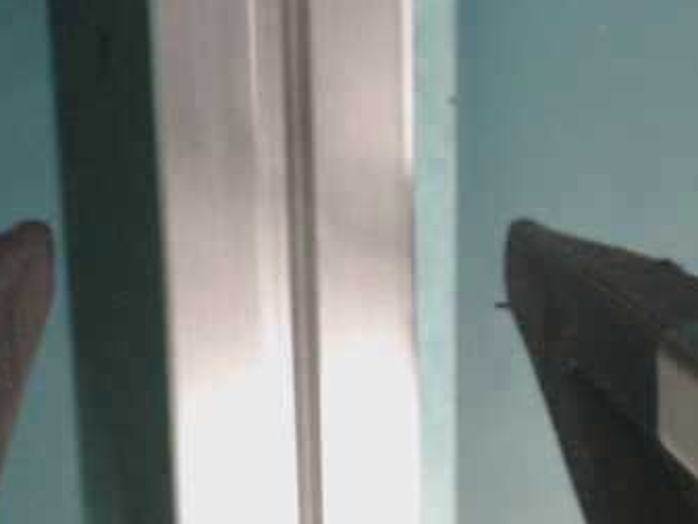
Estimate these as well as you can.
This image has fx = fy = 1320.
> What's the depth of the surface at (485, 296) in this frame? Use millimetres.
Maybe 217 mm.
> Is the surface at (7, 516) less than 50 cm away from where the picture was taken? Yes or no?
yes
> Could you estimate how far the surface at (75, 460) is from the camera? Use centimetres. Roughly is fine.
Roughly 22 cm.
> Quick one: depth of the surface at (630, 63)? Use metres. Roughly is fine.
About 0.20 m from the camera.
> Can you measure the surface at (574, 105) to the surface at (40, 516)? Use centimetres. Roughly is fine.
Close to 11 cm.
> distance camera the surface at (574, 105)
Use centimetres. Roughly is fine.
Estimated at 21 cm.
